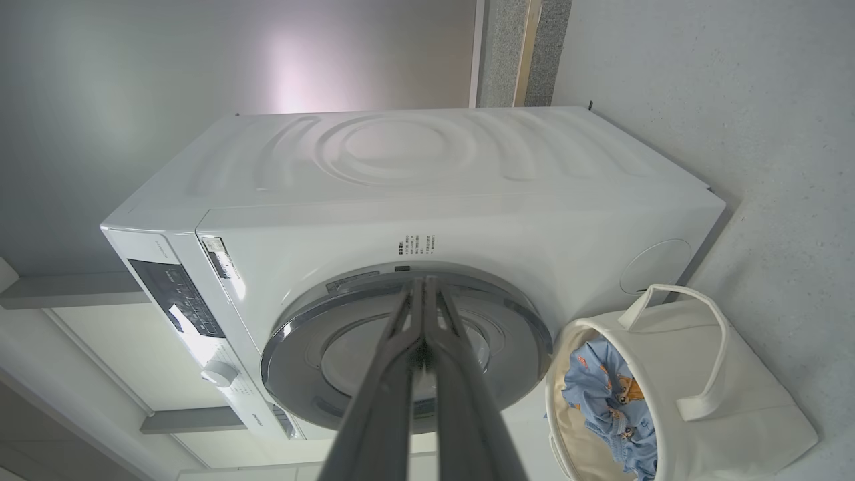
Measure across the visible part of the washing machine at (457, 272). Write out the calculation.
Actual span ≈ 80.2 cm
Edges: (139, 282), (687, 265)
Span in the image = √((687 - 139)² + (282 - 265)²) = 548 px
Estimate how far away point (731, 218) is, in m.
0.455
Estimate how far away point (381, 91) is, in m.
1.157
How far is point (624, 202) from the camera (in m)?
0.430
